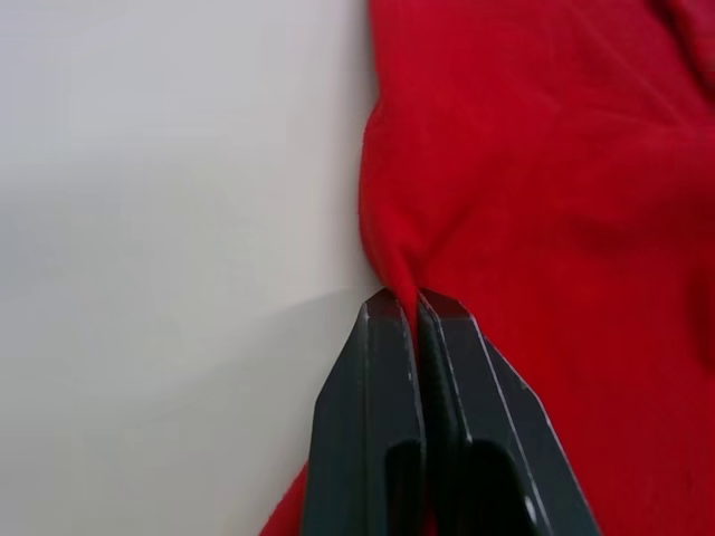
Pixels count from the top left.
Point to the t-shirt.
(549, 191)
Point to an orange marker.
Not in frame
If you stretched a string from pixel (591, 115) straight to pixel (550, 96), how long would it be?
Approx. 1.5 cm
